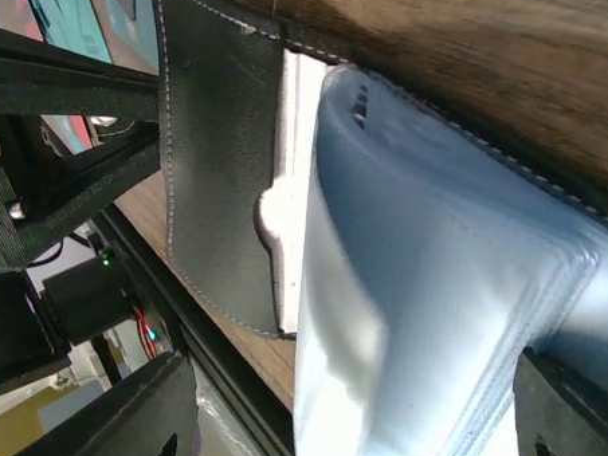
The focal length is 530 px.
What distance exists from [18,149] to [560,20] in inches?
6.26

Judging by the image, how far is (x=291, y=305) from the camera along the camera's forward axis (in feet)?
0.511

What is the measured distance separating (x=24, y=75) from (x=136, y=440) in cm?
11.6

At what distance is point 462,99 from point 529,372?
0.048 meters

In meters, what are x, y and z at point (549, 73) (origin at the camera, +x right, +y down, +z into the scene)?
(0.036, -0.023, 0.073)

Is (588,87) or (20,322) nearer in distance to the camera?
(588,87)

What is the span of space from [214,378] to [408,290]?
0.313 meters

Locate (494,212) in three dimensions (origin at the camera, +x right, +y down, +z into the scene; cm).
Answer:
(3.0, -0.2, 8.0)

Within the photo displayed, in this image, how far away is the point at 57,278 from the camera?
0.443m

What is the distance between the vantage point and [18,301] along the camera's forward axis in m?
0.416

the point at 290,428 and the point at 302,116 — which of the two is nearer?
the point at 302,116

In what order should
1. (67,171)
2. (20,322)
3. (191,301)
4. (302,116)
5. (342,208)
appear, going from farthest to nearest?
(20,322) → (191,301) → (67,171) → (302,116) → (342,208)

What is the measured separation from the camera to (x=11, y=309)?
16.12 inches

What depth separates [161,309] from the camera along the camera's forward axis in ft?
1.317

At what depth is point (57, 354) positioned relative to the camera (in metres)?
0.424

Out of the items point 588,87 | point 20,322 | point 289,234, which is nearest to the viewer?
point 588,87

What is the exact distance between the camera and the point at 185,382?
0.096 meters

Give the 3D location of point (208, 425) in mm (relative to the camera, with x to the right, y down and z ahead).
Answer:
(-81, 171, 472)

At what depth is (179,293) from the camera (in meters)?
0.383

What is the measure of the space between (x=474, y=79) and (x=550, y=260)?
0.107 ft

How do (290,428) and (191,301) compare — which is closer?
(290,428)

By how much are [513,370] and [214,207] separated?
10.0 centimetres

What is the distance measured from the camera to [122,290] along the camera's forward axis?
17.74 inches
